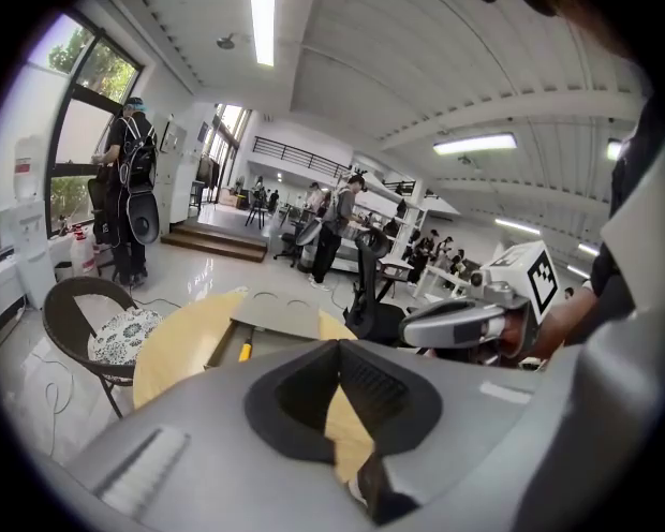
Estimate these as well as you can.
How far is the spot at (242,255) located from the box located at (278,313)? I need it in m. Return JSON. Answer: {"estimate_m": 2.35}
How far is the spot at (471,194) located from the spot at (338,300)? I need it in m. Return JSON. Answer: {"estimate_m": 3.87}
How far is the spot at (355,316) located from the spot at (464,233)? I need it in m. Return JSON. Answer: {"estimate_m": 5.54}
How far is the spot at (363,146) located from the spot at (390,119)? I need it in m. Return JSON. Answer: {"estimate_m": 0.88}
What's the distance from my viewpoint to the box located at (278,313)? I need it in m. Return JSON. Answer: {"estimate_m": 0.44}
